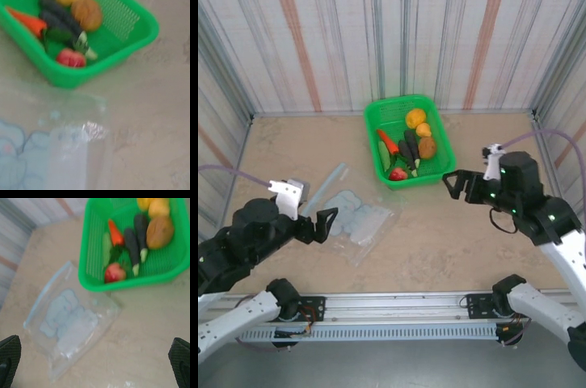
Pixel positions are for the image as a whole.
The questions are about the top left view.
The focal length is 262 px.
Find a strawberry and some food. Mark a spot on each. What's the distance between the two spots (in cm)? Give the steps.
Strawberry: pixel (71, 58), depth ~ 47.7 cm
Food: pixel (86, 12), depth ~ 56.4 cm
Difference in the image plane ~ 11.4 cm
Depth difference = 56.4 - 47.7 = 8.7 cm
Straight-line distance = sqrt(difference in the image plane**2 + depth difference**2) = sqrt(11.4**2 + 8.7**2) = 14.3 cm
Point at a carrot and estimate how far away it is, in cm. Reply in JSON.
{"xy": [28, 21], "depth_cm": 54.3}
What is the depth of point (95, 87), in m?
0.514
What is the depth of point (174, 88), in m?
0.547
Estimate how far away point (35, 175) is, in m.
0.394
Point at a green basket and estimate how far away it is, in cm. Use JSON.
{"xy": [76, 76], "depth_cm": 40.4}
